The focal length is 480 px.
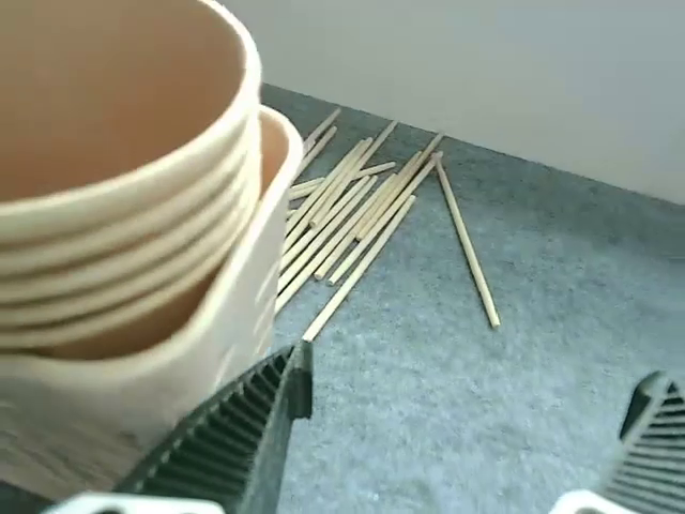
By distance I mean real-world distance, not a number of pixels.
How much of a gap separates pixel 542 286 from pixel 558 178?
16.2cm

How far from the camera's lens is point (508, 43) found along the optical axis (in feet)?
1.397

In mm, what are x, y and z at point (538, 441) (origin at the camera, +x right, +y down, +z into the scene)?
(105, 96, 256)

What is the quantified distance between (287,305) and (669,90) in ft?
1.237

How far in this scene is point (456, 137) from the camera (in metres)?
0.478

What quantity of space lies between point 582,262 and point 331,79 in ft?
0.953

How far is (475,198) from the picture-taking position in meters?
0.406

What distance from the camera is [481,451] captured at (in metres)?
0.246

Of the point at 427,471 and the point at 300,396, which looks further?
the point at 427,471

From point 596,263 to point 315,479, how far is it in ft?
0.893

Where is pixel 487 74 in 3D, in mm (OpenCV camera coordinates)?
(136, -168, 444)

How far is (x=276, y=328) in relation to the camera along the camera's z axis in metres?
0.278

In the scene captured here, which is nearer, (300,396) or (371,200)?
(300,396)

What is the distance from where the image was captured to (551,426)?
0.864ft

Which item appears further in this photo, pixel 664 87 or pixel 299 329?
pixel 664 87

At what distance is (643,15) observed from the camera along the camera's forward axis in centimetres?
38.4

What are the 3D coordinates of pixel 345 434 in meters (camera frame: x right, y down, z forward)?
(0.003, 0.087, 0.241)

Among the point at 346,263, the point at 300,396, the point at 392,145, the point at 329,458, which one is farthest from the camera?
the point at 392,145

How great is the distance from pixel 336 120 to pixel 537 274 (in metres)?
0.233

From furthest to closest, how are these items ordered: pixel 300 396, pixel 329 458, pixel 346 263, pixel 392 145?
pixel 392 145, pixel 346 263, pixel 329 458, pixel 300 396

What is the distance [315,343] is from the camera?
0.276m

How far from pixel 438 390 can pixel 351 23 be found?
0.353m

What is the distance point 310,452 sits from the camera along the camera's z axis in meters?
0.232
